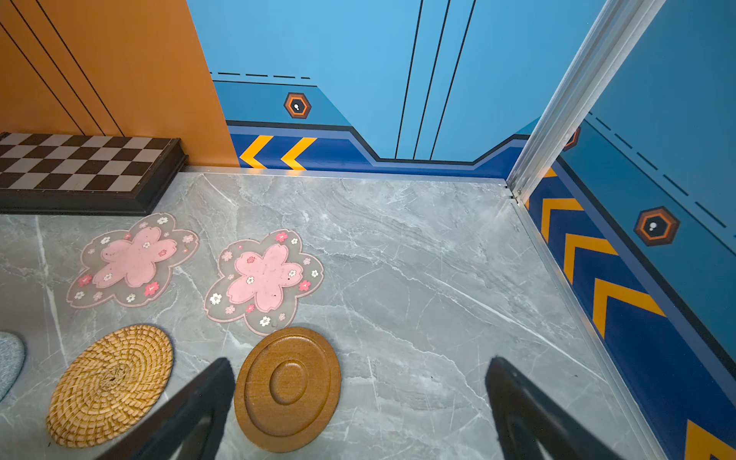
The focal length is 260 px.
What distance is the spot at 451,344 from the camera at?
0.317 m
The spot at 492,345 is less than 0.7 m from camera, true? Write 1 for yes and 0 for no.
1
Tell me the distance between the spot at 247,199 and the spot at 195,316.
0.198 m
